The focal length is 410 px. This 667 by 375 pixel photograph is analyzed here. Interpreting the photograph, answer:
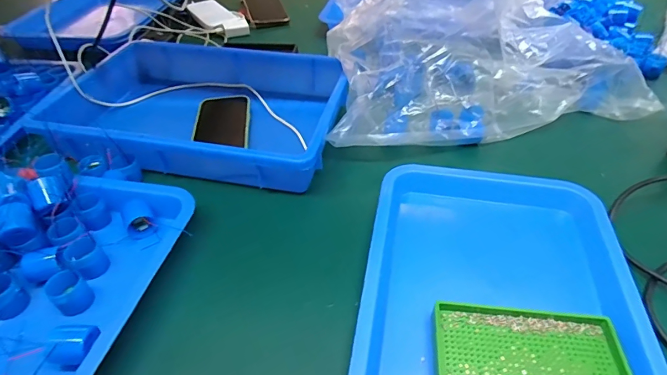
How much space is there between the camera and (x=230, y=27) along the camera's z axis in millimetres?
834

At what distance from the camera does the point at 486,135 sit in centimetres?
54.3

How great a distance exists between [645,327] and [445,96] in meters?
0.313

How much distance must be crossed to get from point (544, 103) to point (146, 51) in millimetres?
621

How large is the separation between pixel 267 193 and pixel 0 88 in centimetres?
43.5

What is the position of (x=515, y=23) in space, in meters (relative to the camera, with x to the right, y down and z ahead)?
(0.294, -0.265, 0.661)

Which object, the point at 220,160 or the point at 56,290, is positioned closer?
the point at 56,290

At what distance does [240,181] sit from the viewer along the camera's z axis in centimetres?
48.5

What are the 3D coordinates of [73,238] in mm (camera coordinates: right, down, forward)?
(-263, 51, 414)

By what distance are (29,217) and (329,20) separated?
0.636 m

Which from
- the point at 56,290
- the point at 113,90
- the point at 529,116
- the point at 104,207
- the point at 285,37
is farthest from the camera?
the point at 285,37

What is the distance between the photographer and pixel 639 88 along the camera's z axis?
0.552 meters

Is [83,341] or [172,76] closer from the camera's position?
[83,341]

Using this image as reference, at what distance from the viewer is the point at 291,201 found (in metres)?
0.465

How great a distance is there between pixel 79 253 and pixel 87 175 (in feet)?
0.377

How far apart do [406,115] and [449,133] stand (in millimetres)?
62

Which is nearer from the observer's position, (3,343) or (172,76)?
(3,343)

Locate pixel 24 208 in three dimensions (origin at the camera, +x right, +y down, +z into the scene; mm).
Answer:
(-308, 21, 408)

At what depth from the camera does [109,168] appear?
0.496 m

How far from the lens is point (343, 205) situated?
475 millimetres

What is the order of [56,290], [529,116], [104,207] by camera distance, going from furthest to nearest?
[529,116] → [104,207] → [56,290]

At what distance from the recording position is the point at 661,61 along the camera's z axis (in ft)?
2.200

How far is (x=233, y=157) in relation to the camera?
45.6 cm
